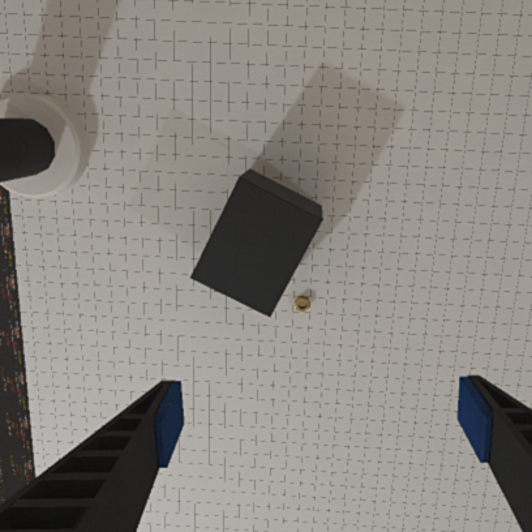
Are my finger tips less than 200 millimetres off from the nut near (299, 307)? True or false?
False.
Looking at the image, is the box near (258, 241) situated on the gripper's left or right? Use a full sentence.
To bring the tool in line with the box near (258, 241), nudge it left.
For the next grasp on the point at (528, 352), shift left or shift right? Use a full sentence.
In this image, the point at (528, 352) sits on the gripper's right.
